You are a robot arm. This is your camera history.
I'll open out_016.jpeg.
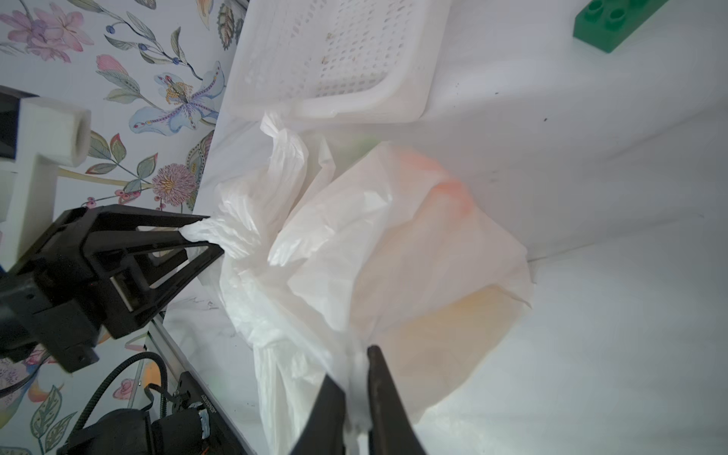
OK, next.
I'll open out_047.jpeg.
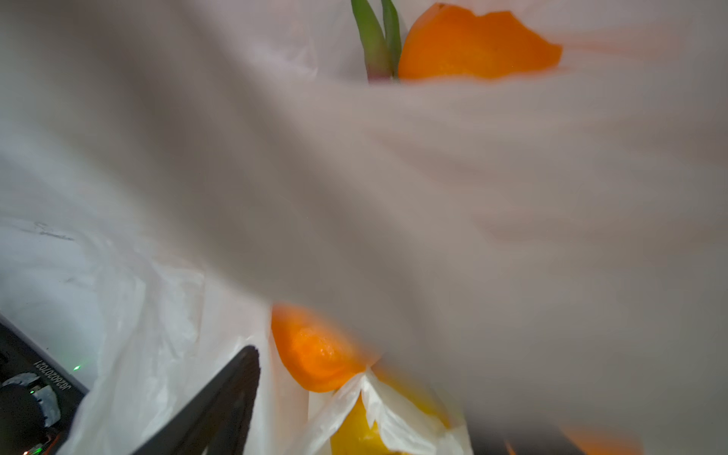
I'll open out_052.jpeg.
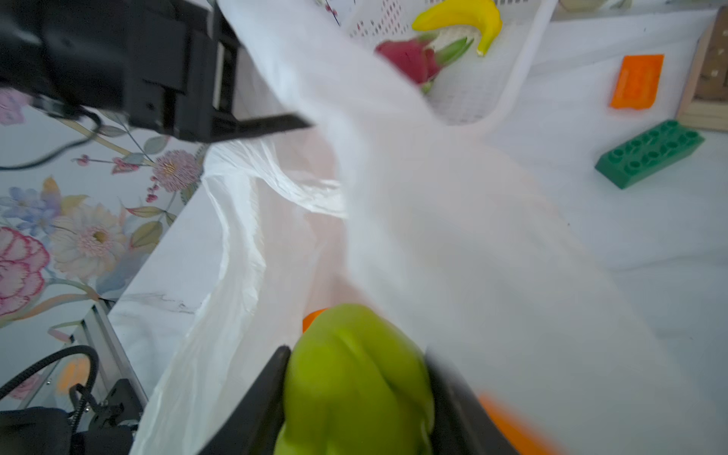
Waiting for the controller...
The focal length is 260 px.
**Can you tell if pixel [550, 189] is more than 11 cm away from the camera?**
yes

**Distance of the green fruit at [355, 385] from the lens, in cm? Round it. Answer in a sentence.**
The distance from the camera to the green fruit at [355, 385] is 7 cm.

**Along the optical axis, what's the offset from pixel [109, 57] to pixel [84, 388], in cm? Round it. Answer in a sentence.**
The distance from the camera to pixel [84, 388] minus the distance to pixel [109, 57] comes out to 26 cm.

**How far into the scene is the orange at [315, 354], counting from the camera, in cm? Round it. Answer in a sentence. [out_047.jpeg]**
The distance from the camera to the orange at [315, 354] is 14 cm.

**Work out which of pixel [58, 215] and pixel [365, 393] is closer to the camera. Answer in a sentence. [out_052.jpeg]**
Weighing pixel [58, 215] against pixel [365, 393] for camera distance, the nearer is pixel [365, 393].

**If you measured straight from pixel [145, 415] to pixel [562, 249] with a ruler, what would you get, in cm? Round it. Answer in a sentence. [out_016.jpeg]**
Measured point to point, pixel [145, 415] and pixel [562, 249] are 52 cm apart.

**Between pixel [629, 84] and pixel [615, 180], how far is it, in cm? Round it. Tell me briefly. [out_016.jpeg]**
The straight-line distance between pixel [615, 180] and pixel [629, 84] is 7 cm.

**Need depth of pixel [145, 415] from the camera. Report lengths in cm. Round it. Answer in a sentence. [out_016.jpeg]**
The estimated depth of pixel [145, 415] from the camera is 35 cm.

